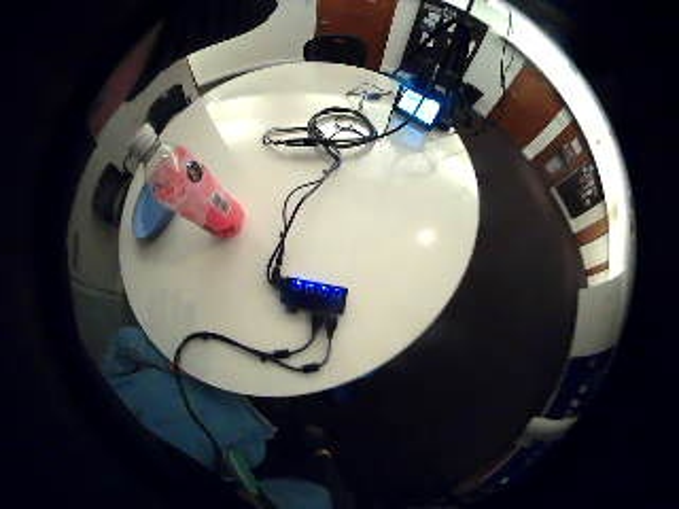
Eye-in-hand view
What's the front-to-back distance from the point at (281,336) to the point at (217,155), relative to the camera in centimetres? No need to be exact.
8 cm.

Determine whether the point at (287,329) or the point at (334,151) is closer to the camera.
The point at (287,329).

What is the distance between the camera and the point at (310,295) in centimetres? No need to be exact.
21 cm.

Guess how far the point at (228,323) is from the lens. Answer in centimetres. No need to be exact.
20 cm.

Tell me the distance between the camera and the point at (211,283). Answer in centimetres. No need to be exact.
21 cm.

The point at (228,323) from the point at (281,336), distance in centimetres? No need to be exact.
9 cm.

